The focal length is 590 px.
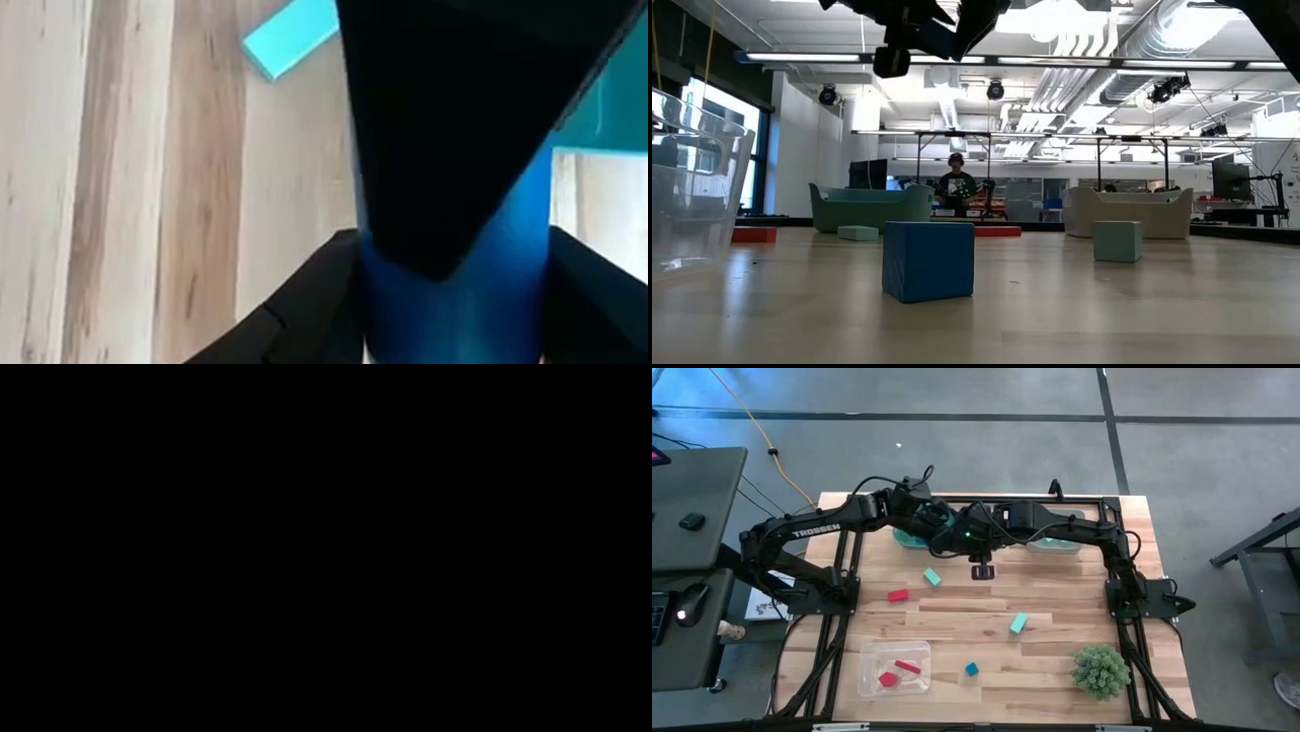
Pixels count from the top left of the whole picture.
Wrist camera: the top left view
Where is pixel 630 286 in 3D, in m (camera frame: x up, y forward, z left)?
(-0.014, 0.076, -0.042)

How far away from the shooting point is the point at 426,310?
3.22 inches

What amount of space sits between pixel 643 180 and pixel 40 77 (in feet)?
1.29

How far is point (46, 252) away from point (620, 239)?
36.0cm

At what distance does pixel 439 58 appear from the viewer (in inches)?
2.09

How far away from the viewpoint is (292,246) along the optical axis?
0.35 m

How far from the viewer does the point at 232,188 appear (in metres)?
0.35

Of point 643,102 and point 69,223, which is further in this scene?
point 643,102

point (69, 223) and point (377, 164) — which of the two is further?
point (69, 223)

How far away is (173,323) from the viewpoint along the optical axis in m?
0.34

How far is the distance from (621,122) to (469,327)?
1.144 feet

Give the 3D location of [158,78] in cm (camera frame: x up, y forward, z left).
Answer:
(6.0, 34.8, 9.5)

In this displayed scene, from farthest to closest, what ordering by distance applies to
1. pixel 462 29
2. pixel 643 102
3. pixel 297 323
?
pixel 643 102, pixel 297 323, pixel 462 29

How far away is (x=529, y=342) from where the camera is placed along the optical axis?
8.5 centimetres

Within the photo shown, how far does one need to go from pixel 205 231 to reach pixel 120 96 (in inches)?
3.54

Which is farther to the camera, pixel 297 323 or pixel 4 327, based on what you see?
pixel 4 327

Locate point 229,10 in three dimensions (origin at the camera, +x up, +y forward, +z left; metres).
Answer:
(0.104, 0.359, 0.057)

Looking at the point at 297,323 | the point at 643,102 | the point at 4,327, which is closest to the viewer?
the point at 297,323

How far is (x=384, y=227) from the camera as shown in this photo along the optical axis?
0.07 meters

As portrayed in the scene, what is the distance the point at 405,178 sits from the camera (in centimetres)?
6.2

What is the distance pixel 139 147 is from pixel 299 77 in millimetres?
101

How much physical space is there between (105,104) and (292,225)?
0.412ft

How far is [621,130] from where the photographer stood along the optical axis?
370mm
